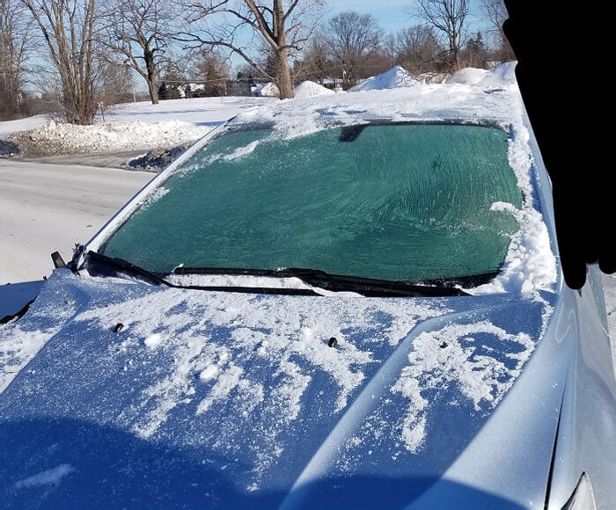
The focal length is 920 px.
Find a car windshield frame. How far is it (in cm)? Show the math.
Position in the image: (267, 125)
Edge pixels: (88, 244), (510, 167)
Apparent size = sqrt((510 - 88)^2 + (244 - 167)^2) = 429 px
Real size ≈ 144.9 cm
Distance = focal length * real size / apparent size = 920 * 144.9 / 429 = 310.7 cm
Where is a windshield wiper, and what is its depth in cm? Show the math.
Position in the image: (340, 282)
Edge pixels: (176, 269), (466, 293)
Apparent size = sqrt((466 - 176)^2 + (293 - 269)^2) = 291 px
Real size ≈ 79.2 cm
Distance = focal length * real size / apparent size = 920 * 79.2 / 291 = 250.4 cm
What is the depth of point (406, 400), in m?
2.024
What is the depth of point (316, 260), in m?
2.632
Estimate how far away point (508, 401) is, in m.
1.991
